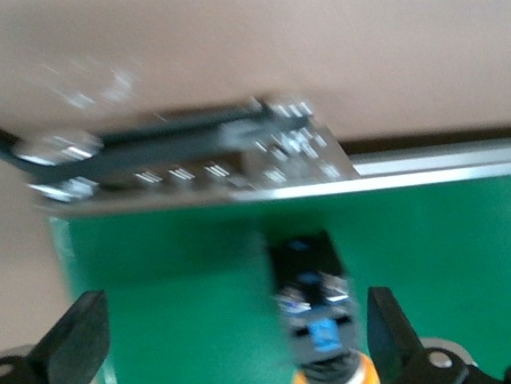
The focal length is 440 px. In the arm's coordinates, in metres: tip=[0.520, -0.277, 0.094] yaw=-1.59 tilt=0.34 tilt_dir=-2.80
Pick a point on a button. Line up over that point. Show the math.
Button: pixel (315, 320)
Spot straight below the gripper: (235, 242)
Offset right in the image ≈ 0.029 m
Offset up in the image ≈ -0.016 m
Image right, in the arm's axes = (cos(yaw), sin(yaw)) = (cos(-1.59), sin(-1.59)) = (-0.019, -1.000)
Image up, in the arm's axes = (-sin(yaw), cos(yaw)) = (1.000, -0.019)
Move = offset right × image right + offset up × image up = 0.029 × (-0.019, -1.000) + (-0.016) × (1.000, -0.019) = (-0.017, -0.029) m
Goal = tip + move = (0.520, -0.277) + (-0.017, -0.029) = (0.503, -0.306) m
Length of the move = √((-0.017)² + (-0.029)²) = 0.034 m
Lined up before the move (within 0.02 m)? 0.034 ≥ 0.02, so no
